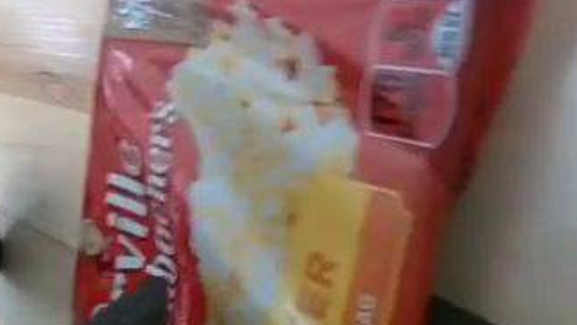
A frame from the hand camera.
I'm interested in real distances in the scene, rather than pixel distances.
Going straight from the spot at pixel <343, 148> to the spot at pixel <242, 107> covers 2.2 cm.
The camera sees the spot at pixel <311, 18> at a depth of 9.3 cm.
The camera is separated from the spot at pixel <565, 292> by 8.0 cm.
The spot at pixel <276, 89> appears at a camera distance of 9.5 cm.
